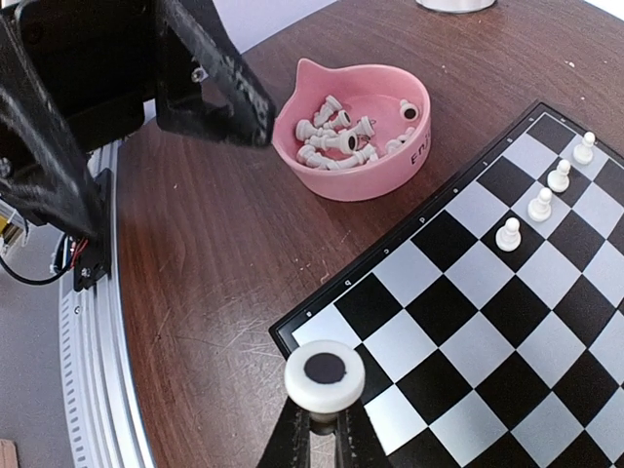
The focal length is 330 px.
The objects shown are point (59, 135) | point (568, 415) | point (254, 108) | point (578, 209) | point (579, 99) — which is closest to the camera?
point (59, 135)

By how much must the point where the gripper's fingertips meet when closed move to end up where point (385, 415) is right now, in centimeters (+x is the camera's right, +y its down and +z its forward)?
(3.6, 4.8, 7.0)

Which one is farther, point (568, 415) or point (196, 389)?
point (196, 389)

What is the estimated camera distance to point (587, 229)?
6.38 inches

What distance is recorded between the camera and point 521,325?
15.7 cm

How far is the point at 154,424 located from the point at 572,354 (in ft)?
1.001

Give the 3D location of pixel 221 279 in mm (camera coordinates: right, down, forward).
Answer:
(-79, 40, 265)

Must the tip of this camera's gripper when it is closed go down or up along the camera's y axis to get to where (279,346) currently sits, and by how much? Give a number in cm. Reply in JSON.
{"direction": "down", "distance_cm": 2.0}

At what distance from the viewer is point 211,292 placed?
10.36 inches

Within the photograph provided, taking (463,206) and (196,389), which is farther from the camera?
(196,389)

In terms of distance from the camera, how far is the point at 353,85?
28.8cm

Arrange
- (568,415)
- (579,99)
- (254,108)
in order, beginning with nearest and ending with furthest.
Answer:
1. (254,108)
2. (568,415)
3. (579,99)

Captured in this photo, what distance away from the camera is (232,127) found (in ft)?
0.325

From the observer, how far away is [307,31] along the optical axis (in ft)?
1.387

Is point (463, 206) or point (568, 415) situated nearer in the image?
point (568, 415)

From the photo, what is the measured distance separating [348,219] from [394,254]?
0.056 m

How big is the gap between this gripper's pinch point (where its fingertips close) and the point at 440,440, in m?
0.101

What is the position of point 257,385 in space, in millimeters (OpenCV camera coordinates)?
(-41, 107, 211)

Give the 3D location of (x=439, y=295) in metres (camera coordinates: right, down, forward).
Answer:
(0.072, 0.038, 0.183)

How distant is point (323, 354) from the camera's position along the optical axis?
0.260 ft

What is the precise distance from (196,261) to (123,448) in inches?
7.54

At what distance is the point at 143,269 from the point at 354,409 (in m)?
0.300

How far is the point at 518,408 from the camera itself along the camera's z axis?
0.136m

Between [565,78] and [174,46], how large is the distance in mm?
335

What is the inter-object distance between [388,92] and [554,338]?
0.239 metres

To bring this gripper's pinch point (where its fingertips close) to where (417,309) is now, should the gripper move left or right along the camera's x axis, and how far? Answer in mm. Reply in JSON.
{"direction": "right", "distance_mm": 57}

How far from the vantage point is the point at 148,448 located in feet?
0.692
